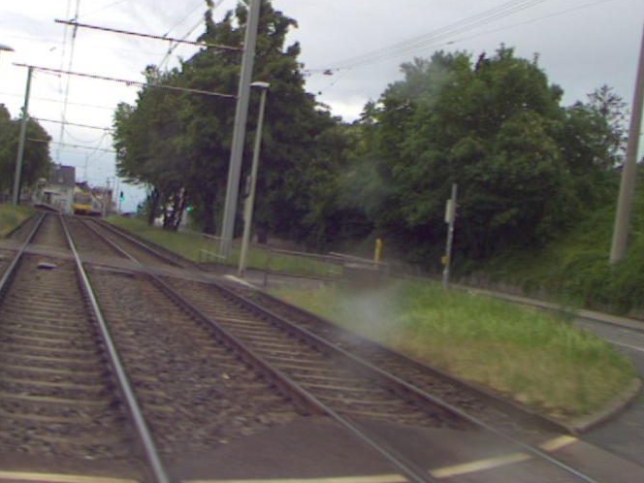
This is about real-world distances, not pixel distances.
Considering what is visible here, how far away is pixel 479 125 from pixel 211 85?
45.5 feet

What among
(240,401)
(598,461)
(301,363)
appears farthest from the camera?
(301,363)

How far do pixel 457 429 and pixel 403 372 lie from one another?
318cm

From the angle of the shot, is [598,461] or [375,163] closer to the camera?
[598,461]

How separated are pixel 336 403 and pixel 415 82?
45.0m

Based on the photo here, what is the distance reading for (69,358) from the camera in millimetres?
10076

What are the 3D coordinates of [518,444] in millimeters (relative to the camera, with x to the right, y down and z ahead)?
(1581, 1607, 8201)

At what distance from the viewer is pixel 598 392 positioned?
11.3 meters

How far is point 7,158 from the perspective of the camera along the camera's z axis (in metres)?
75.7

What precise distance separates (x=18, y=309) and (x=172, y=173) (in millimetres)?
36265

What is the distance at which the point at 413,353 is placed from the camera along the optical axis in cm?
1336

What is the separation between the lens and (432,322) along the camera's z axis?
16492 mm

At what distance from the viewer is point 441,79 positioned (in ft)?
180

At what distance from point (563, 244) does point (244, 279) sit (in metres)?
21.9

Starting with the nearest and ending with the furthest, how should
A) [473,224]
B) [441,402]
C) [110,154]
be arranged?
[441,402] < [473,224] < [110,154]

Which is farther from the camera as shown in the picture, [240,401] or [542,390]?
[542,390]

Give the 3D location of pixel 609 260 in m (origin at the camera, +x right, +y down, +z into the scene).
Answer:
(11.21, 0.69, 40.02)

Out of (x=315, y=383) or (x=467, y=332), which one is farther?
(x=467, y=332)

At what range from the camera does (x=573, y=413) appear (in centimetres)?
975

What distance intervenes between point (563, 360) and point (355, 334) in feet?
10.0

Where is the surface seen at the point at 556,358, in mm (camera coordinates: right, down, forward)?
(3164, 1554, 13803)

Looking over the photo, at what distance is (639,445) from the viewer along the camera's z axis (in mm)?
8816

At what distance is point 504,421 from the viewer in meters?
9.92
